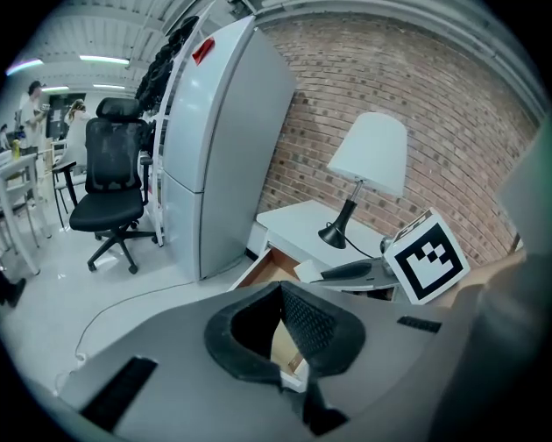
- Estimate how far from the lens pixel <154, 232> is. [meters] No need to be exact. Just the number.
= 0.92
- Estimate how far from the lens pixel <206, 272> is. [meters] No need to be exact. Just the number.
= 0.86
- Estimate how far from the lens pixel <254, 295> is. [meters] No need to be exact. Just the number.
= 0.08
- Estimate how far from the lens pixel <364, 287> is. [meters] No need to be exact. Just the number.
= 0.13
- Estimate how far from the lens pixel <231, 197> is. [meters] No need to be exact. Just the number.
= 0.75
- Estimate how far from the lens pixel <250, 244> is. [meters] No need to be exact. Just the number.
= 1.21
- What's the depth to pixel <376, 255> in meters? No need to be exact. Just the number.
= 0.40
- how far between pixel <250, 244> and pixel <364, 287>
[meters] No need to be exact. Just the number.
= 1.15
